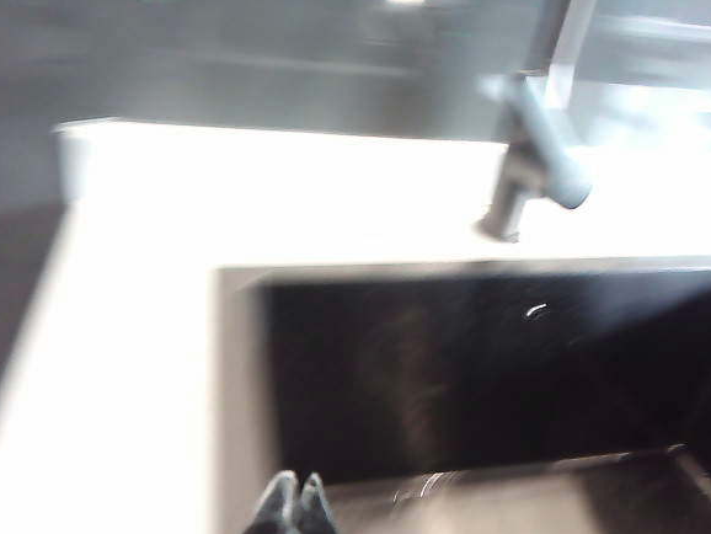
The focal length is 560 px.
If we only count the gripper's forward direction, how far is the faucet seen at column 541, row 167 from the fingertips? 30.9cm.
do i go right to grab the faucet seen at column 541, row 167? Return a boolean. True
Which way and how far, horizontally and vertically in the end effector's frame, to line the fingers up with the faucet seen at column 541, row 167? Right 13.5cm and down 4.3cm.
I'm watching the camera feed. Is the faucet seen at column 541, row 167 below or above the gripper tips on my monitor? Above.
